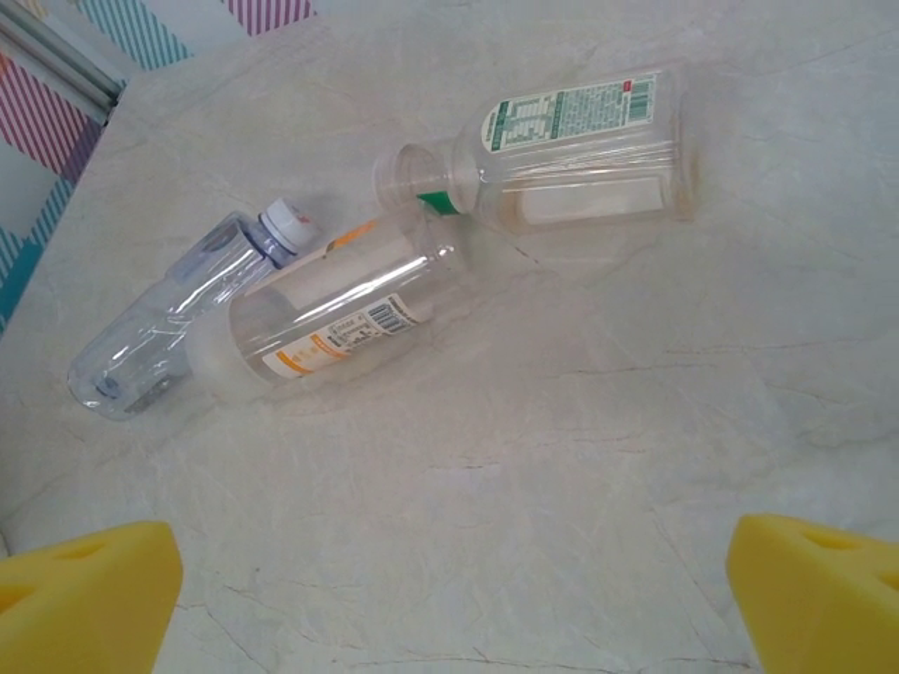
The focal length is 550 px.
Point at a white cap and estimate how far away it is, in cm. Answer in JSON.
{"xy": [285, 223], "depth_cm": 33.1}
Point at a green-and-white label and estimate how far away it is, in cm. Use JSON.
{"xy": [541, 118], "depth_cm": 24.4}
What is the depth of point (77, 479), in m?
0.388
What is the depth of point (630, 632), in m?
0.206
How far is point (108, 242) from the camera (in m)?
0.499
